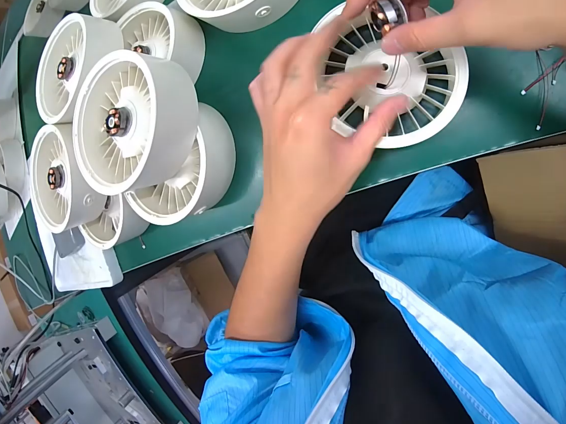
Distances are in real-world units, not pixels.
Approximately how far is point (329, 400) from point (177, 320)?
2.903 ft

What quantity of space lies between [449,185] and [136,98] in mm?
413

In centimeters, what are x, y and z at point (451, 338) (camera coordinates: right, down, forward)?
(10.7, 8.2, 16.8)

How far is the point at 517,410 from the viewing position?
11.2 centimetres

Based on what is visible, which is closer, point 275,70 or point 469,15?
point 469,15

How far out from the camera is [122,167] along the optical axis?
301 mm

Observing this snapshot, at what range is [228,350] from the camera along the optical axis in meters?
0.32

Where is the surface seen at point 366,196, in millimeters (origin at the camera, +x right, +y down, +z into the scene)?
(130, -25, 476)

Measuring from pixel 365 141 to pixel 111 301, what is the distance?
563 mm

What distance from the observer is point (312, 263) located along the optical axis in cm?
49.5

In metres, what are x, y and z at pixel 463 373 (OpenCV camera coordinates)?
(0.107, 0.099, 0.147)

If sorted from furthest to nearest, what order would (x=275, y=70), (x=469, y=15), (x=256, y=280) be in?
(x=256, y=280), (x=275, y=70), (x=469, y=15)

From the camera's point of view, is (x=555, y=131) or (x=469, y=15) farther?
(x=555, y=131)

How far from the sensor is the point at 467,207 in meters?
0.39

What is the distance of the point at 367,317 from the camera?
0.29 m

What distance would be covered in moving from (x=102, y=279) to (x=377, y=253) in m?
0.46

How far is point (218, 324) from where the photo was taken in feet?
1.29

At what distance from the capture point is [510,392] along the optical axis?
0.402ft

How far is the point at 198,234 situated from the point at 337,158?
251 mm

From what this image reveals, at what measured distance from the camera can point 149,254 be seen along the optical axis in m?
0.45

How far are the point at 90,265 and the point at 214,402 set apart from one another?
353 millimetres

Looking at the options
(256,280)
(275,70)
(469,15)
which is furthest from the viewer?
(256,280)
